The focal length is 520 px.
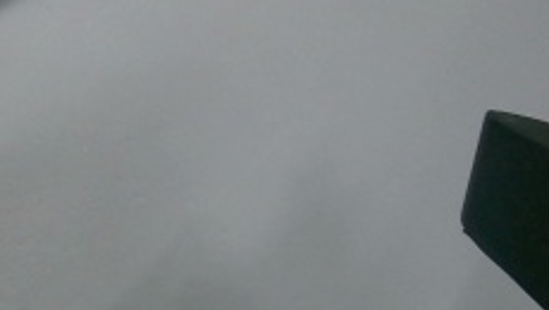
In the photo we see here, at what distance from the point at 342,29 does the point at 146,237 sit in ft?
0.363

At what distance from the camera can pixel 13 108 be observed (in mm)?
168

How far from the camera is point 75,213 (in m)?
0.150

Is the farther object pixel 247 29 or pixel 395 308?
pixel 247 29

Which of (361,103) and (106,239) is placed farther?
(361,103)

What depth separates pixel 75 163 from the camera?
15.9 cm

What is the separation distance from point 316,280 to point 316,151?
0.141ft

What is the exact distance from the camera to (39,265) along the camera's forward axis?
0.140 m

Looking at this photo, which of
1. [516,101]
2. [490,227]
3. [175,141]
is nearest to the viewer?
[490,227]

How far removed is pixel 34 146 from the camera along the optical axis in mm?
161

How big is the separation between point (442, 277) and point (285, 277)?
0.143ft

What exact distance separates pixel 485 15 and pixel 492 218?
0.141 metres

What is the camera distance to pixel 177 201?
6.14 inches

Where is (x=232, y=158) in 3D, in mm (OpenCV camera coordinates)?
(-14, 1, 167)

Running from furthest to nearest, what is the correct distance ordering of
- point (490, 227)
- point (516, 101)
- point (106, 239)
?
point (516, 101), point (106, 239), point (490, 227)

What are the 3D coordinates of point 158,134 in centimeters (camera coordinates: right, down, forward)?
(-3.9, -0.7, 16.9)

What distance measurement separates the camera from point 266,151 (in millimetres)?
170

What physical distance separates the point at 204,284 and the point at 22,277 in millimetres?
51

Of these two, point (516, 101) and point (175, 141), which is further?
point (516, 101)

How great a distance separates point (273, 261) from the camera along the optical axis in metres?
0.149

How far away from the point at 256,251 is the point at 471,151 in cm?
7.9

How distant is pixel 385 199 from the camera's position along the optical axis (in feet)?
0.542

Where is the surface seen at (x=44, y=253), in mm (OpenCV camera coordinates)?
(-66, 29, 142)
